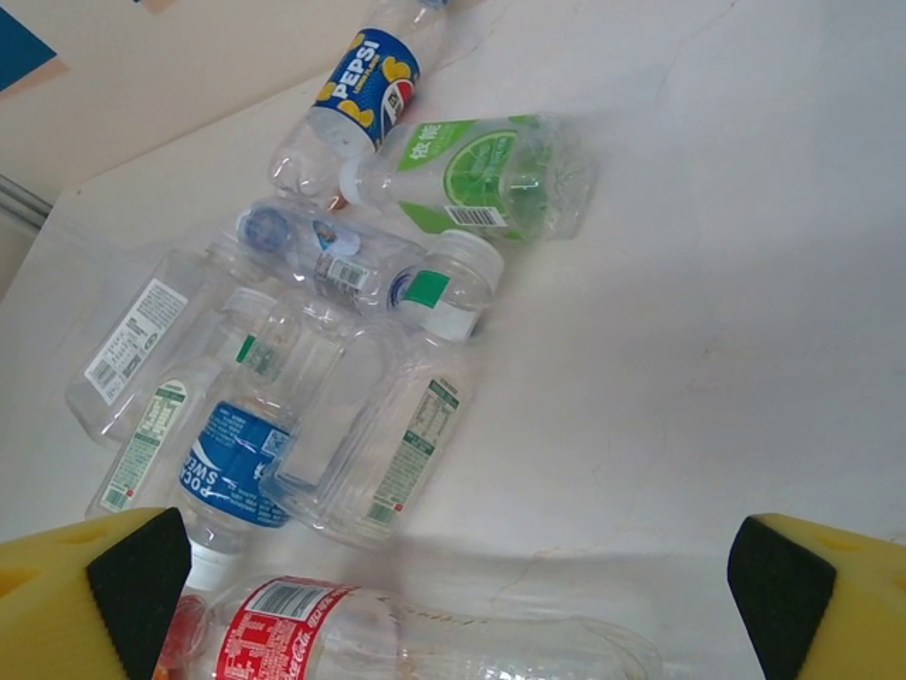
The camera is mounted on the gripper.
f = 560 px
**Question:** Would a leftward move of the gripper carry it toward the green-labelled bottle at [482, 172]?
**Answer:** no

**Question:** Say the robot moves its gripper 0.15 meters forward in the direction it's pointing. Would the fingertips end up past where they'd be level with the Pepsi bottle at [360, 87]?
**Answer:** no

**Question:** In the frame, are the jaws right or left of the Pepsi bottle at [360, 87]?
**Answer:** right

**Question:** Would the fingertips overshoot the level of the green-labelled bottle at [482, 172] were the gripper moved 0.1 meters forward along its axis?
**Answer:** no

